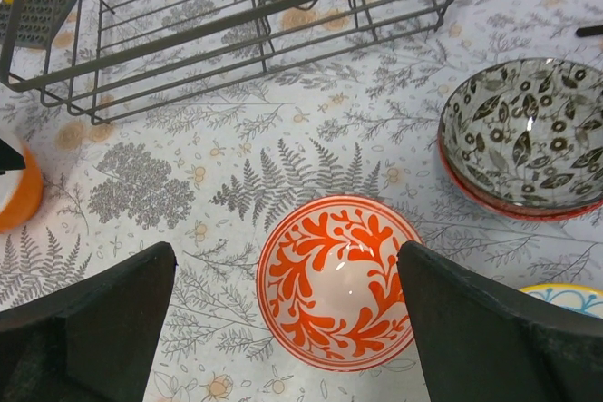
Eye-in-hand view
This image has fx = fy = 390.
### how far left-right is the red-patterned bowl at x=330, y=299 relative to the hand
Give it in mm.
33 millimeters right.

### Along the approach axis only, how far from the fingertips to the red-patterned bowl at x=330, y=299? Give it in mm.
Roughly 52 millimeters.

